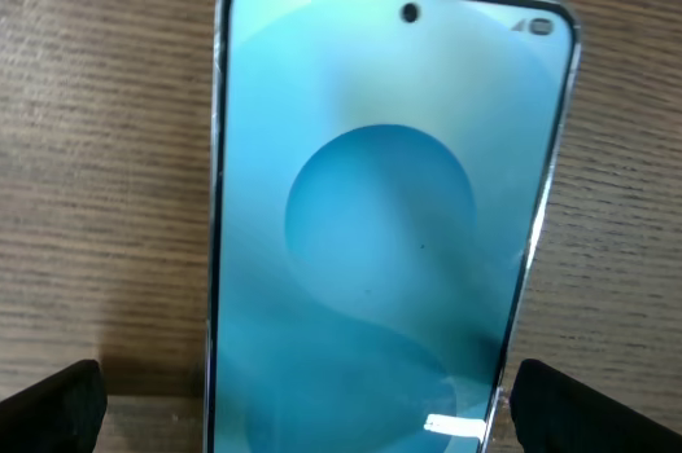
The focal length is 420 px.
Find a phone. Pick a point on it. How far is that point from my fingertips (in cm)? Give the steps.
Where the fingertips would meet: pixel (307, 382), depth ≈ 9.5 cm
Phone: pixel (390, 99), depth ≈ 8.0 cm
Ahead = object depth - fingertip depth = 8.0 - 9.5 = -1.5 cm
Right of the fingertips ≈ 1.6 cm
Down from the fingertips ≈ -6.0 cm
Distance = √(ahead² + right² + down²) = √((-1.5)² + 1.6² + (-6.0)²) = 6.4 cm
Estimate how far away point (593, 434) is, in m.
0.071
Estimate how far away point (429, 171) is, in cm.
8.5
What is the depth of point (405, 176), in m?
0.085
